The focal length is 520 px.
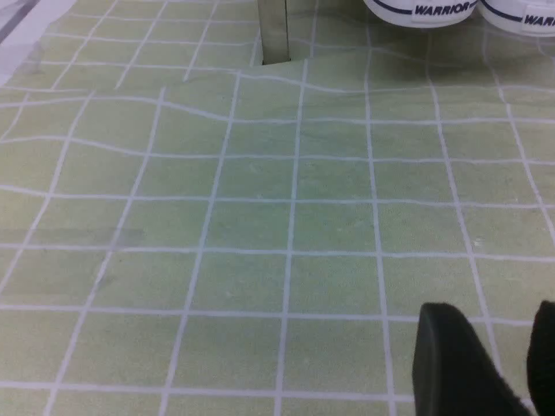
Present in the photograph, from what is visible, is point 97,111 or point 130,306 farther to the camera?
point 97,111

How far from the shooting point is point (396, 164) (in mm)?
325

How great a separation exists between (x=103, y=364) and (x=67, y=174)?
0.456 ft

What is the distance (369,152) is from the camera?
33.5cm

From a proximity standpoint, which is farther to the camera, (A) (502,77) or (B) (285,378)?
(A) (502,77)

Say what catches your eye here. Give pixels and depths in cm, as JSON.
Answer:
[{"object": "shelf leg", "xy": [273, 32], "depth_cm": 38.6}]

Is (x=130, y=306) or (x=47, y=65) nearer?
(x=130, y=306)

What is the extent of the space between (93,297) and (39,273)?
3.6cm

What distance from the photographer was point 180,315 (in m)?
0.253

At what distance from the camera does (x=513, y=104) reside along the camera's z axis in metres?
0.363

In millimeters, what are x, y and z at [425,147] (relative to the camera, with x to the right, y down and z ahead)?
(96, -40, 336)

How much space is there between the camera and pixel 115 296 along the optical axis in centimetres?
26.3

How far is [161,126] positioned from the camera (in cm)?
35.8

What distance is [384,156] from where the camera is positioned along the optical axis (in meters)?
0.331

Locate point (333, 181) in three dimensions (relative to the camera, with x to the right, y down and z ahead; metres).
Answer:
(0.034, -0.016, 0.316)

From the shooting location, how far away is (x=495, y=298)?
252mm

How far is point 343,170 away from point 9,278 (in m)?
0.194

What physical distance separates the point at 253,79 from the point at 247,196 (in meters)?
0.114
